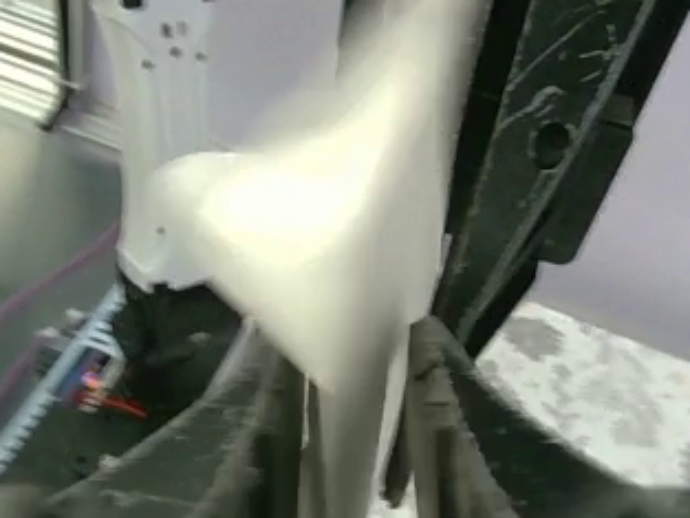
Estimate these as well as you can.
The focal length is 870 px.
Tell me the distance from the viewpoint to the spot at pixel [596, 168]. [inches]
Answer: About 8.0 inches.
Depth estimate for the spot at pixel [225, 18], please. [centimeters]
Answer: About 83.2 centimeters.
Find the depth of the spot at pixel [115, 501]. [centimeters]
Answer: About 7.5 centimeters.
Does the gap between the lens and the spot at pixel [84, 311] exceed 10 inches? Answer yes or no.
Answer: Yes.
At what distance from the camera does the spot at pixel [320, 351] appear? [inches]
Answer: About 4.9 inches.
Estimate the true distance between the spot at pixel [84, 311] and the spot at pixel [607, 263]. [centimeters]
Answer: About 51.2 centimeters.
